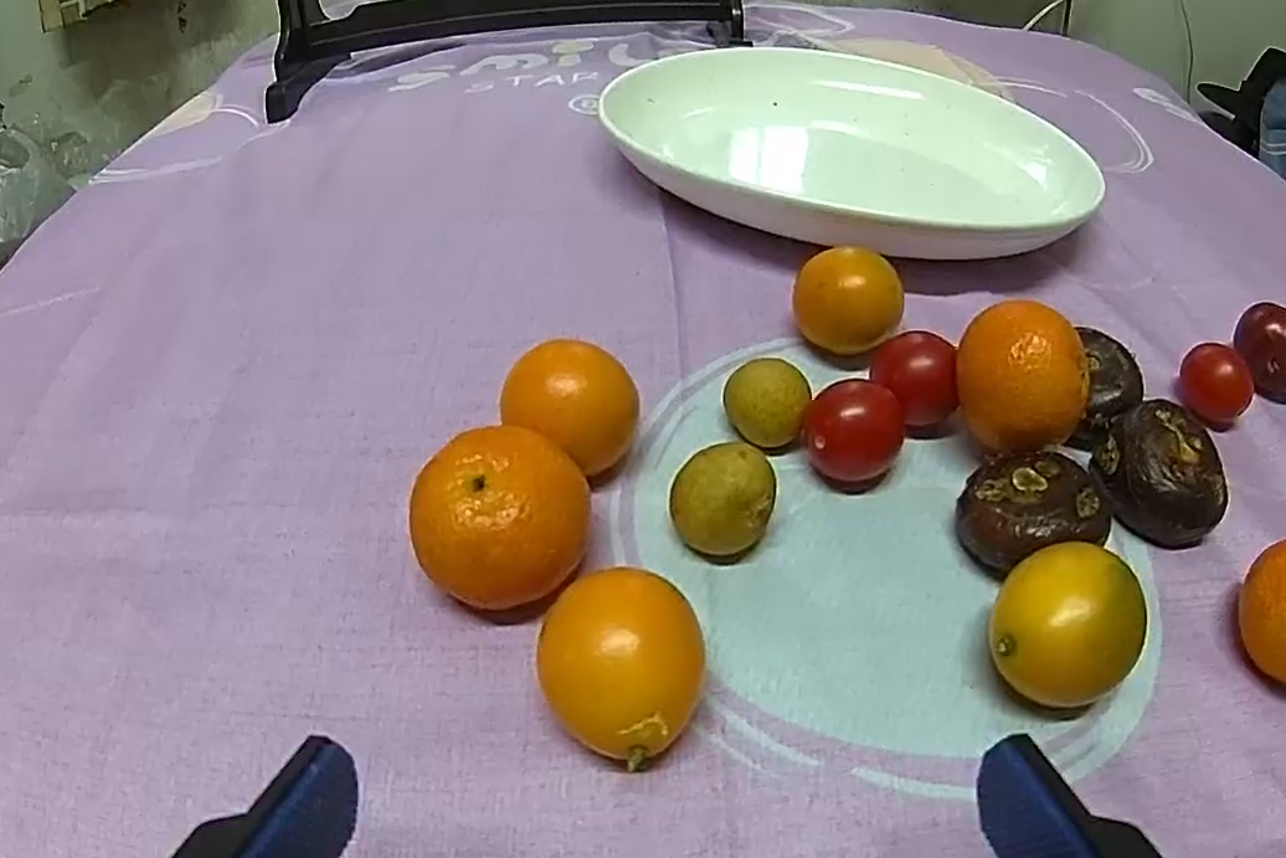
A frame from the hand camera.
> Judging by the photo, is the white oval plate seen at [813, 145] more to the left or more to the right than the large orange seen at [503, 504]?
right
> Is the large orange seen at [503, 504] more than 18 mm wide? (Y/N)
Y
> Which way, closer to the camera or farther from it, must the white oval plate seen at [813, 145] be carried to arrive at the large orange seen at [503, 504]?
closer
> Take the large orange seen at [503, 504] as the reference point: in the frame, is the white oval plate seen at [813, 145] up or down from it?
up
